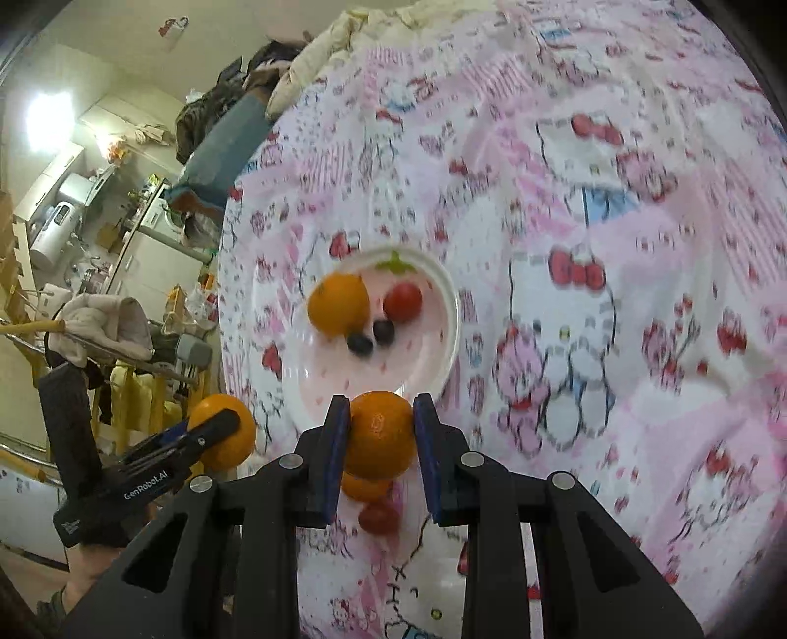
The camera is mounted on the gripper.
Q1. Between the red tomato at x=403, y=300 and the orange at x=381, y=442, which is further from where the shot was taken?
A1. the red tomato

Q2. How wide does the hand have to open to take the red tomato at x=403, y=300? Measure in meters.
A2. about 0.034 m

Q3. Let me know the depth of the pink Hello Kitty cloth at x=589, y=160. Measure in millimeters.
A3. about 189 mm

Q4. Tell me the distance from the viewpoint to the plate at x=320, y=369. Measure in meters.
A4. about 0.316 m

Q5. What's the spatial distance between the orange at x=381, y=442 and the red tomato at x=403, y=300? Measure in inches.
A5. about 6.3 in

